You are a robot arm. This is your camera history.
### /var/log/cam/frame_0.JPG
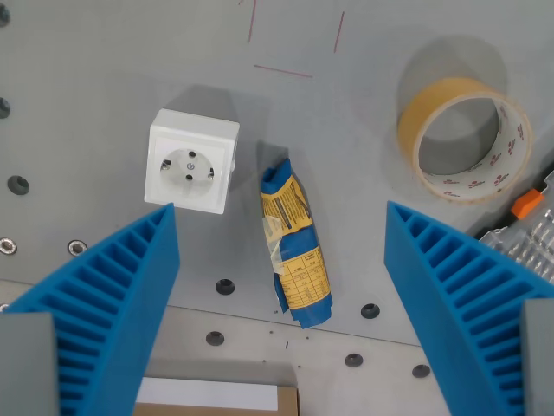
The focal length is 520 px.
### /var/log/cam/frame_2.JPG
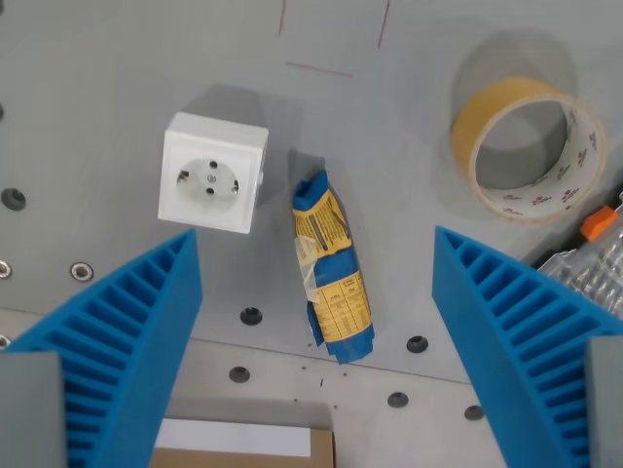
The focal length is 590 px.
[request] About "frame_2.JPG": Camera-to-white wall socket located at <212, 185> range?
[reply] 39 cm
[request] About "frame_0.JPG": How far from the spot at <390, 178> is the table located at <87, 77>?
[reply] 25 cm
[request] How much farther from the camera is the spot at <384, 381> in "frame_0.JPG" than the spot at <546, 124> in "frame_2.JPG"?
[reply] 13 cm
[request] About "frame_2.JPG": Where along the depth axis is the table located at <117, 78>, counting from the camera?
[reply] 39 cm
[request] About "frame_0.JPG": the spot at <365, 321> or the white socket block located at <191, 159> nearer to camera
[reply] The white socket block located at <191, 159>
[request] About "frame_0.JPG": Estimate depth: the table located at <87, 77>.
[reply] 40 cm
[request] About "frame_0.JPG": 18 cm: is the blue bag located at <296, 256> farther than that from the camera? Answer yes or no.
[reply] Yes
